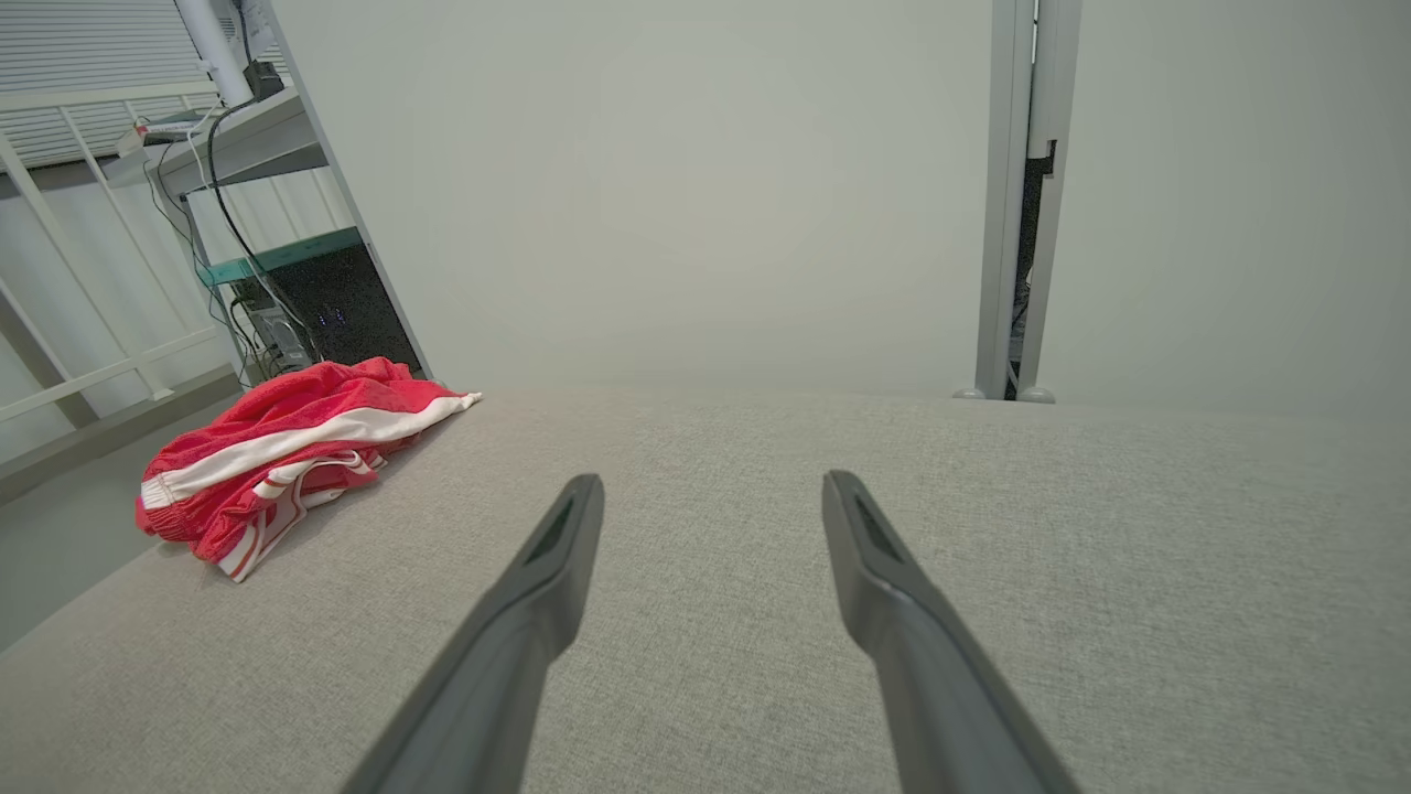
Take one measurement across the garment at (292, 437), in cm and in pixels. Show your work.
True size ≈ 9.8 cm
Endpoints: (255, 388), (337, 498)
Apparent size = √((337 − 255)² + (498 − 388)²) = 137 px
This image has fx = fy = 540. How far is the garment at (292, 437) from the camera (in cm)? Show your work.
Distance = focal length × true size ÷ apparent size = 540 × 9.8 ÷ 137 = 38.6 cm
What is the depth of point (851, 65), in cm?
53.4
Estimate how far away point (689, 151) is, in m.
0.633
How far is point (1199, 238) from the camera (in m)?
0.479
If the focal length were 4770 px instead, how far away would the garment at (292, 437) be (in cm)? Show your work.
Distance = focal length × true size ÷ apparent size = 4770 × 9.8 ÷ 137 = 341.2 cm
